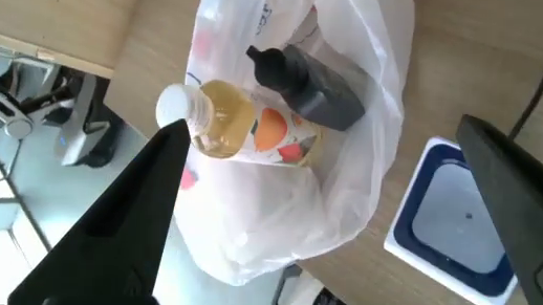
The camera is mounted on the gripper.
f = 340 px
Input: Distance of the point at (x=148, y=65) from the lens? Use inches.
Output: 22.4 in
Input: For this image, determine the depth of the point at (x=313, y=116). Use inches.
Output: 12.5 in
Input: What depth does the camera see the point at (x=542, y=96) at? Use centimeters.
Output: 25.3 cm
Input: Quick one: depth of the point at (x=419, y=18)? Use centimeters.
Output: 32.0 cm
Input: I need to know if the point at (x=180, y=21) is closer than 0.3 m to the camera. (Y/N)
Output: N
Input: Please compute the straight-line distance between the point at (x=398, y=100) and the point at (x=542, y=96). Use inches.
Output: 4.3 in
